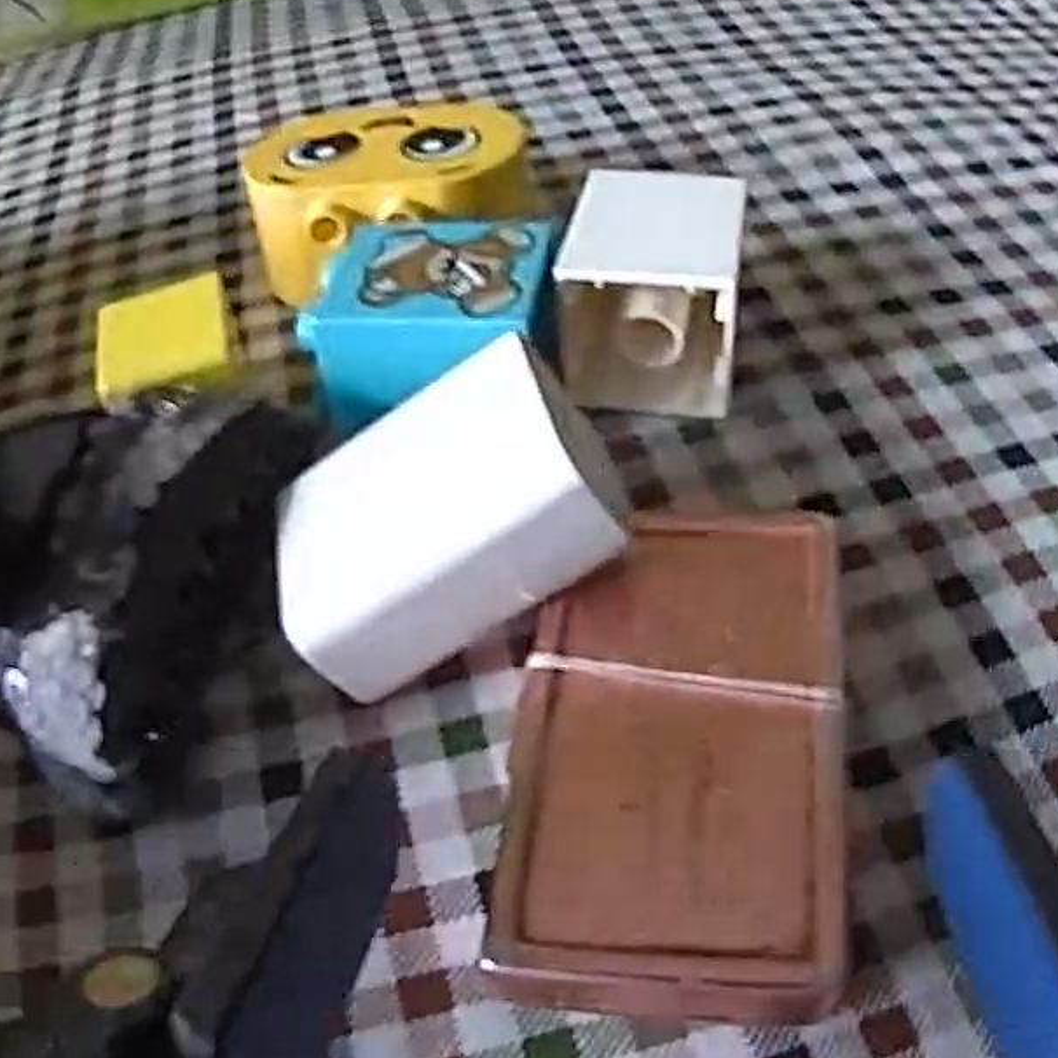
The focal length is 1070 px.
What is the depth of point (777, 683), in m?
0.138
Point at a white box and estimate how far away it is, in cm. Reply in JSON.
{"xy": [648, 267], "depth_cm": 18.1}
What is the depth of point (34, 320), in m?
0.224
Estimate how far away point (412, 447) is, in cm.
15.0
